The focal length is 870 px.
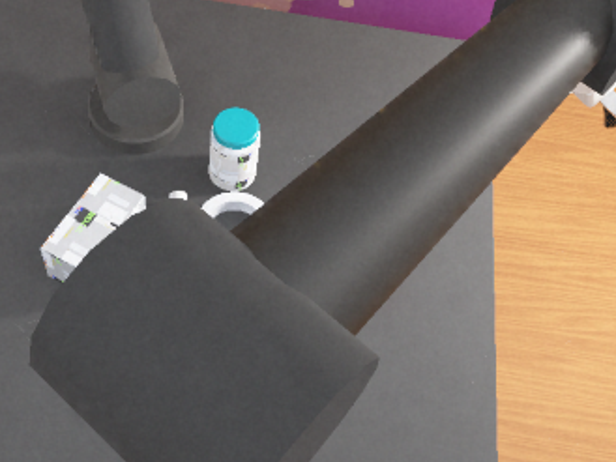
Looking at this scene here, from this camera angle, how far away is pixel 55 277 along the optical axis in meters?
1.11

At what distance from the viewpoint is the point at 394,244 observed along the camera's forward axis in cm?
39.0

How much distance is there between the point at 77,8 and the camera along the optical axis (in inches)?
53.11

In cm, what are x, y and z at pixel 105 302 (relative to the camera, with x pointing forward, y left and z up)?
(31.3, 7.2, -2.5)

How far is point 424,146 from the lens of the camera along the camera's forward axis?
425mm

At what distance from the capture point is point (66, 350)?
1.045 ft

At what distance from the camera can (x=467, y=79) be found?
477 mm

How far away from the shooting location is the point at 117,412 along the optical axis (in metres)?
0.31

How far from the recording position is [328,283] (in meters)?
0.35

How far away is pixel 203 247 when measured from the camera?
32.9 cm
